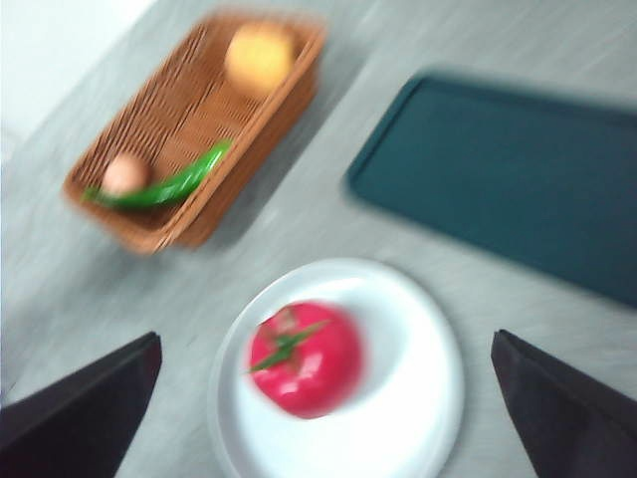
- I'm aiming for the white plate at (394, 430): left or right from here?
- Right.
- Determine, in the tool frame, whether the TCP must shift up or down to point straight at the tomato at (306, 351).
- Down.
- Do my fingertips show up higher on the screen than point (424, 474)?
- Yes.
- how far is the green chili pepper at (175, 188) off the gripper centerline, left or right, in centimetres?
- 15.0 centimetres to the left.
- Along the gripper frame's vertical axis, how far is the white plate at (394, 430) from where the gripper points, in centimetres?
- 15.9 centimetres down.
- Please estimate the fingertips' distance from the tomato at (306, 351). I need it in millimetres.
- 177 millimetres.
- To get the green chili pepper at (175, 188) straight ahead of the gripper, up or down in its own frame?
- Down.
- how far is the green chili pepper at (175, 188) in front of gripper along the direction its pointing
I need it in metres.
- 0.330 metres.
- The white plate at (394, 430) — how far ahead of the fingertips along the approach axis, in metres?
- 0.132 metres.
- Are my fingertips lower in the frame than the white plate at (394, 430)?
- No.
